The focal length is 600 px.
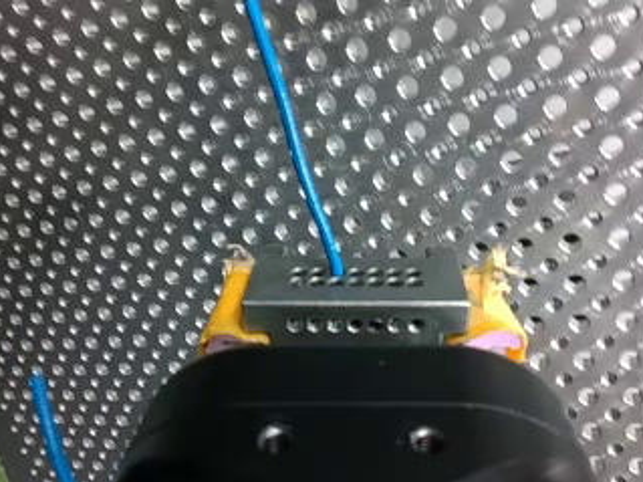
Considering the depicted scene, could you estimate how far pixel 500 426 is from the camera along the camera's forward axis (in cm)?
7.4

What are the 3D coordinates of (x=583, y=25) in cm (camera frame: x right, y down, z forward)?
(10.2, -8.4, 23.3)

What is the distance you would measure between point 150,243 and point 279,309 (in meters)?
0.261

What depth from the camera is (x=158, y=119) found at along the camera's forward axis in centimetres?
32.2

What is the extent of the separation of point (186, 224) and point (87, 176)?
6.6 centimetres

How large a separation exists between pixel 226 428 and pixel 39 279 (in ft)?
1.205

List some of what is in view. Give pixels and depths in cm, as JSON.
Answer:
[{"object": "connector", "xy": [351, 289], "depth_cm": 11.2}]

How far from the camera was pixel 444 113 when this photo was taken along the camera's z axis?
264 mm

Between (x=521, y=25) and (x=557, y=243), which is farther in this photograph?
(x=557, y=243)

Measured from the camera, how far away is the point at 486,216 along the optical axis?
27.3cm

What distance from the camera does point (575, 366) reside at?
11.13 inches

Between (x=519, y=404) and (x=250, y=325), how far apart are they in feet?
0.172

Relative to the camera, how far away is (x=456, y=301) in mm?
107

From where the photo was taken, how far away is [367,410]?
77 millimetres

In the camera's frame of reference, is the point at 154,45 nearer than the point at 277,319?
No

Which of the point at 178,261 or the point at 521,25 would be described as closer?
the point at 521,25

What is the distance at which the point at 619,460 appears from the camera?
0.292 meters

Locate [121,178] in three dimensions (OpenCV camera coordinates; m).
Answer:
(-0.111, -0.035, 0.345)
